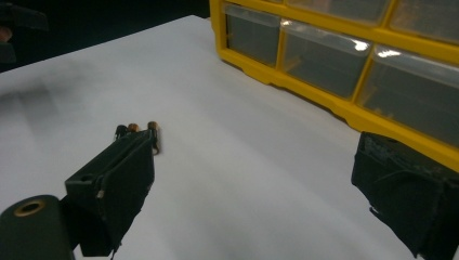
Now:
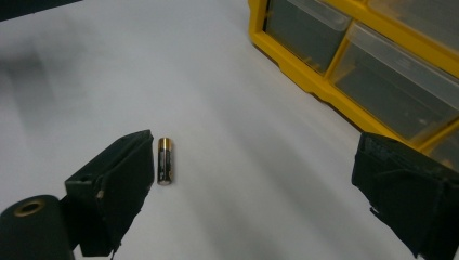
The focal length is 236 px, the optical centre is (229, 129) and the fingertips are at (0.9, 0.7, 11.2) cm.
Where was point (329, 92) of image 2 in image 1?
[283, 78]
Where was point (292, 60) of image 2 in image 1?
[252, 62]
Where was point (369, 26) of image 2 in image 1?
[292, 18]
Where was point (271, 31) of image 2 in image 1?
[234, 48]
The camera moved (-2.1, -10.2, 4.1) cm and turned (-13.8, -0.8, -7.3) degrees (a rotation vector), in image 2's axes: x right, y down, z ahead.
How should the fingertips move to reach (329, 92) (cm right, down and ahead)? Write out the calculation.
In image 1: (283, 78)
Lens distortion: small
Without the rotation = (283, 78) rotated by (13.8, 0.8, 7.3) degrees = (302, 22)
Shift in y = 22 - 92 = -70 px
Pixels from centre = 22 - 129 = -107 px
Depth = (focal length * move down - pixels from centre * move ahead) / shift = (236 * (-10.2) - (-107) * 4.1) / (-70) = (-2407.2 - (-438.7)) / (-70) = -1968.5 / (-70) = 28.1 cm
Right of the camera = (x - centre x) * depth / focal length = (329 - 229) * 28.1 / 236 = 11.9 cm
Down from the camera = (y - centre y) * depth / focal length = (92 - 129) * 28.1 / 236 = -4.4 cm
Offset = (right, down, depth) - fingertips = (11.9, -4.4, 28.1) - (0.9, 0.7, 11.2) = (11.0, -5.1, 16.9) cm
Between the fingers? no
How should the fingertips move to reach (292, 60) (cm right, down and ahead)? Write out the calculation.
In image 1: (252, 62)
Lens distortion: small
Without the rotation = (252, 62) rotated by (13.8, 0.8, 7.3) degrees = (271, -1)
Shift in y = -1 - 60 = -61 px
Pixels from centre = -1 - 129 = -130 px
Depth = (focal length * move down - pixels from centre * move ahead) / shift = (236 * (-10.2) - (-130) * 4.1) / (-61) = (-2407.2 - (-533)) / (-61) = -1874.2 / (-61) = 30.7 cm
Right of the camera ~ 8.4 cm
Down from the camera ~ -9.1 cm
Offset = (right, down, depth) - fingertips = (8.4, -9.1, 30.7) - (0.9, 0.7, 11.2) = (7.5, -9.8, 19.5) cm
Between the fingers? no
